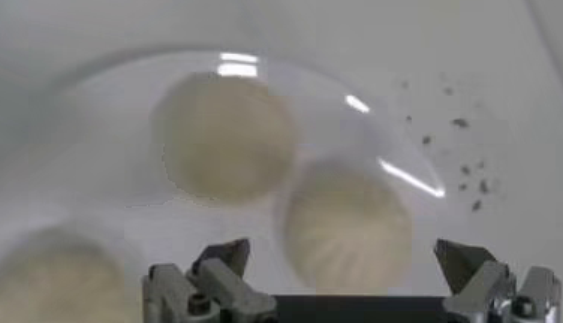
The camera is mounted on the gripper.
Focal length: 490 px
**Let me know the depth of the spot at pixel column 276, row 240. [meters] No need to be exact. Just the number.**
0.31

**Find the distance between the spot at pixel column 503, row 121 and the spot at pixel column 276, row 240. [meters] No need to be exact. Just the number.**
0.21

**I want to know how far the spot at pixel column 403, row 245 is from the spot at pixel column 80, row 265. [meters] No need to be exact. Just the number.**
0.20

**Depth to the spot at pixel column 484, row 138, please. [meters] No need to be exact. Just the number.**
0.37

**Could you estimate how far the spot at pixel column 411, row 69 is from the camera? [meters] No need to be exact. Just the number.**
0.37

